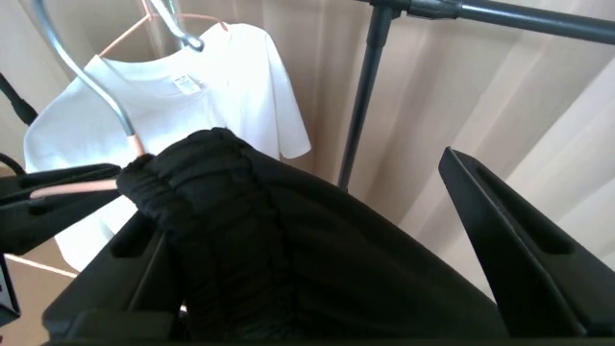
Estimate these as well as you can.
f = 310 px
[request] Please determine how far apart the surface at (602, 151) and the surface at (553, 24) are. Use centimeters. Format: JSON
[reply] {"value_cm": 46}
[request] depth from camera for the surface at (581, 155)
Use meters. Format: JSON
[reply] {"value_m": 0.63}
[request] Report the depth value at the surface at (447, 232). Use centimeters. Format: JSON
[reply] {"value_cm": 101}
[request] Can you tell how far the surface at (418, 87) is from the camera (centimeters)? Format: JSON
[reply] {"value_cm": 65}
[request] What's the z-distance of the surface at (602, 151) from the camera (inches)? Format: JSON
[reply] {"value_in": 24}
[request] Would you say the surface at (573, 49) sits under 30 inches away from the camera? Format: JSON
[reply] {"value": true}
